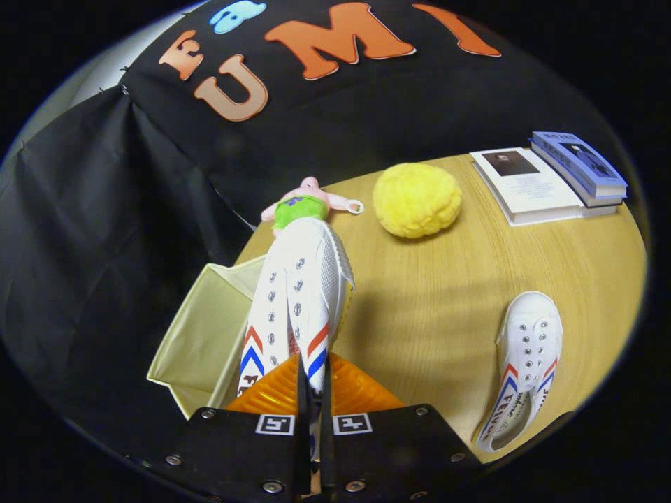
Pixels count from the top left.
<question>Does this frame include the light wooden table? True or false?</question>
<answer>True.</answer>
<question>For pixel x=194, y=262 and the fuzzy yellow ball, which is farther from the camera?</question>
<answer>Pixel x=194, y=262.</answer>
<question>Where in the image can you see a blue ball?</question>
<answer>I don't see the blue ball anywhere in the frame.</answer>
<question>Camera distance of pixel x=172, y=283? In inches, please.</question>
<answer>30.0 inches.</answer>
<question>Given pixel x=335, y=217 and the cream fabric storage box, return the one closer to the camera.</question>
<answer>The cream fabric storage box.</answer>
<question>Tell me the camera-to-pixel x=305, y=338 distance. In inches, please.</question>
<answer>4.8 inches.</answer>
